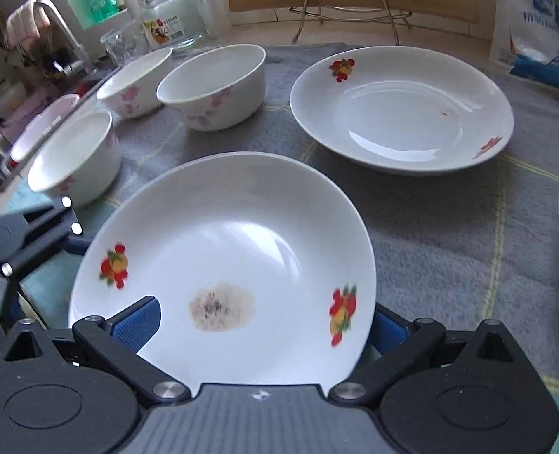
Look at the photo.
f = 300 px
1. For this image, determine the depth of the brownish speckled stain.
approximately 16.1 centimetres
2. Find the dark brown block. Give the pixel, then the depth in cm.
I don't see the dark brown block anywhere in the frame.
